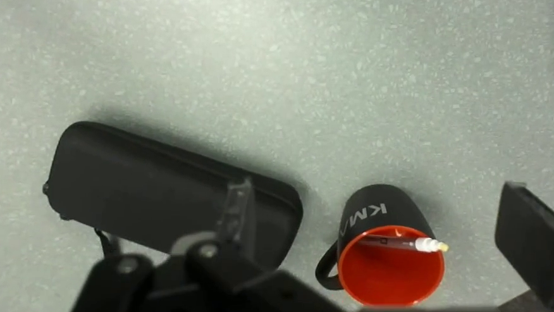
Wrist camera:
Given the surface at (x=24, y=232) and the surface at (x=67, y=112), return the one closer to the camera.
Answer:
the surface at (x=67, y=112)
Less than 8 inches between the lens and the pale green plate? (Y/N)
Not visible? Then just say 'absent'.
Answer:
absent
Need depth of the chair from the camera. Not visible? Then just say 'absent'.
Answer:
absent
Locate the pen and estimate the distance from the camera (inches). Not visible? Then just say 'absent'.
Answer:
(x=400, y=243), 15.7 inches
